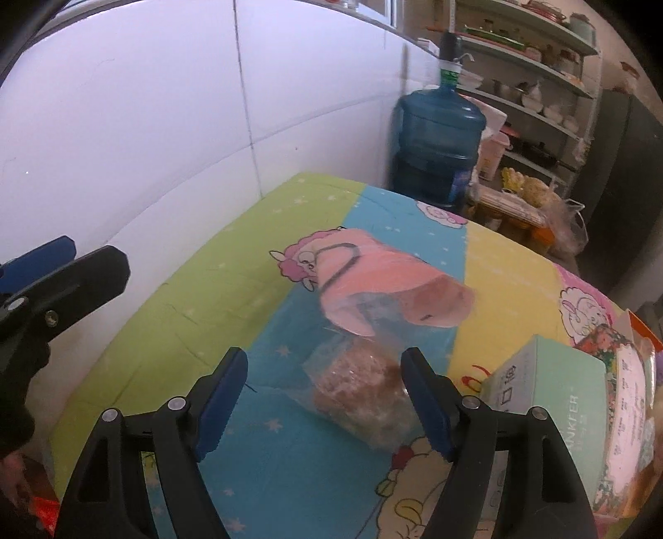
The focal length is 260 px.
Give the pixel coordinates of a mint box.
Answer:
[550, 382]

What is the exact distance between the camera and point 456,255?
21.9 cm

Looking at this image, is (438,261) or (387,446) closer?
(387,446)

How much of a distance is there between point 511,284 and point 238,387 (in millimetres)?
238

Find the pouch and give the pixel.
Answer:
(389, 286)

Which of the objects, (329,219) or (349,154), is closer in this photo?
(329,219)

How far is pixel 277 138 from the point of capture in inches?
10.94

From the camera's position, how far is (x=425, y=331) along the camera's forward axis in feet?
0.556

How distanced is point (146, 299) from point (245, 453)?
169mm

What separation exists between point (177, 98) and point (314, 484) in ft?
0.960

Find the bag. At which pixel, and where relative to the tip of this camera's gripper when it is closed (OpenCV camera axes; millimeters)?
(356,394), offset (14, 20, -9)

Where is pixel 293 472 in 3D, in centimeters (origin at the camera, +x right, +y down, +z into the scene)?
(-1.8, 10.5, 11.4)

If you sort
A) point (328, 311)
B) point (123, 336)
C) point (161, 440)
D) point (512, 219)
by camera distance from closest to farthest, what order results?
point (161, 440) → point (328, 311) → point (123, 336) → point (512, 219)

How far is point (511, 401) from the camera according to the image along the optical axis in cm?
8.8

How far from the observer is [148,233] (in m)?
0.181

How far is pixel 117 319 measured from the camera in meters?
0.172

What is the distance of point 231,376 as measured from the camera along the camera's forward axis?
9.1 centimetres

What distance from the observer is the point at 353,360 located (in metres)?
0.125

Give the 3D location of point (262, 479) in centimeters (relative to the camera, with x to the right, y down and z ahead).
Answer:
(-3.6, 11.1, 11.0)

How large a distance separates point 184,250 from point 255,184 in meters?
0.116
